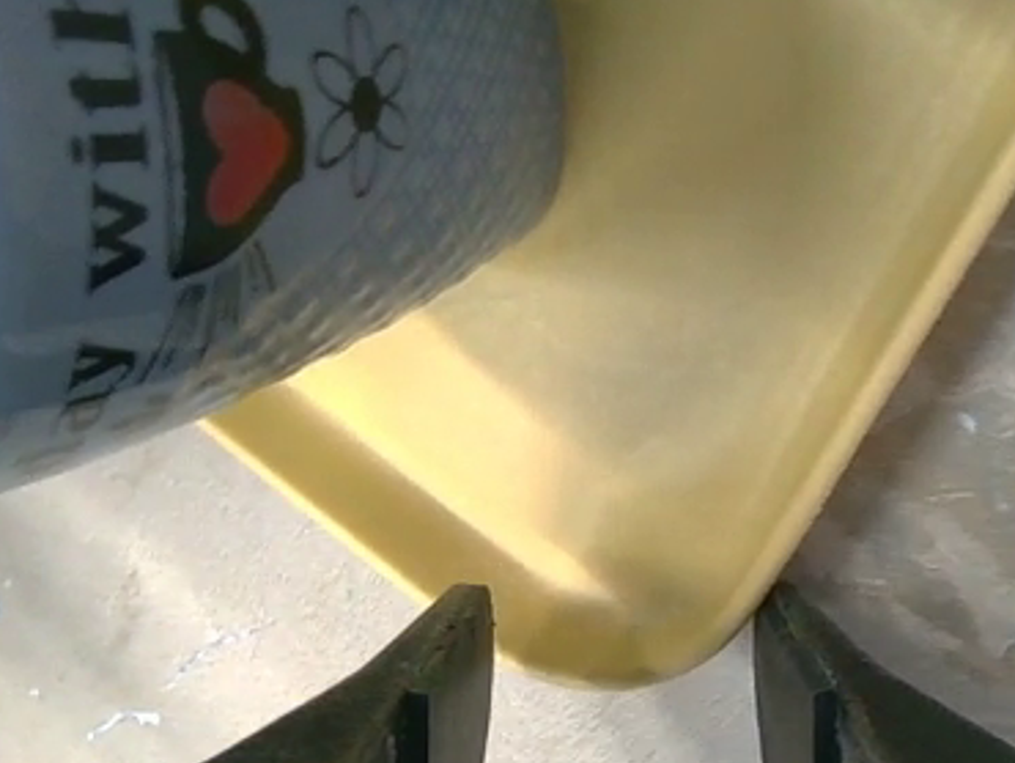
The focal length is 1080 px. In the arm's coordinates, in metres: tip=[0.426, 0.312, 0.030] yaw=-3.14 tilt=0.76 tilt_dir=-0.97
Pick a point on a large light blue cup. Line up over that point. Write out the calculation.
Large light blue cup: at (133, 111)
Where the gripper would land: (644, 588)
Offset right in the picture ≈ 0.000 m
Offset up in the picture ≈ 0.062 m
Picture right, in the arm's axes = (cos(yaw), sin(yaw)) = (cos(-3.14), sin(-3.14)) = (-1.000, -0.002)
Picture up, in the arm's axes = (-sin(yaw), cos(yaw)) = (0.002, -1.000)
Move = offset right × picture right + offset up × picture up = 0.000 × (-1.000, -0.002) + 0.062 × (0.002, -1.000) = (0.000, -0.062) m
New position = tip + move = (0.426, 0.312) + (0.000, -0.062) = (0.426, 0.250) m
Length of the move = √(0.000² + (-0.062)²) = 0.062 m
Lined up to begin with (within 0.02 m)? 0.062 ≥ 0.02, so no
